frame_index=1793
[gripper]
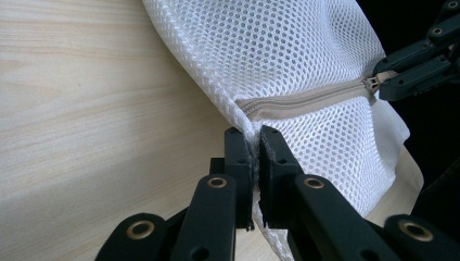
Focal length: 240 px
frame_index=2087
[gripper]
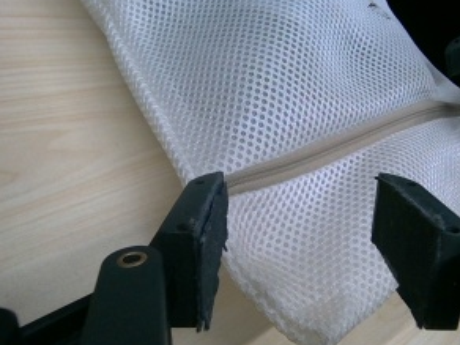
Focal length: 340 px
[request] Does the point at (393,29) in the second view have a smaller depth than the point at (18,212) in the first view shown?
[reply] no
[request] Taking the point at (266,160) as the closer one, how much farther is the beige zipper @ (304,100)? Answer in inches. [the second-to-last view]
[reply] around 2.9 inches
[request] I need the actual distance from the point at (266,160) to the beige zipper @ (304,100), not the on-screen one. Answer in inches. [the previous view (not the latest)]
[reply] around 3.4 inches
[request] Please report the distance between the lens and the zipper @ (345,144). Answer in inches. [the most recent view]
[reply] around 7.4 inches
